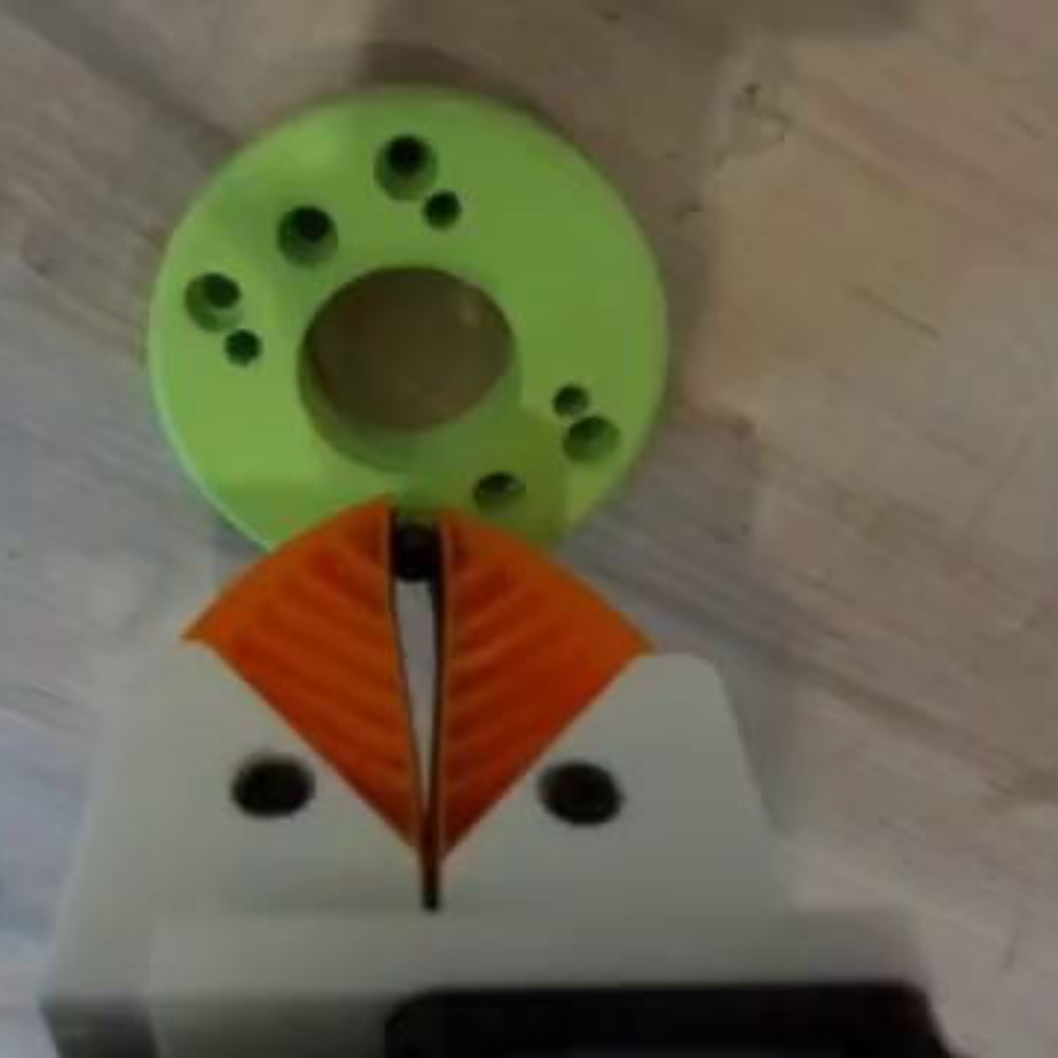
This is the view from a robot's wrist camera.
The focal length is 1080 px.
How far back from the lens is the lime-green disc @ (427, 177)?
Approx. 17.1 centimeters.

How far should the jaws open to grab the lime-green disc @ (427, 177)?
Approx. 8.5 centimeters.

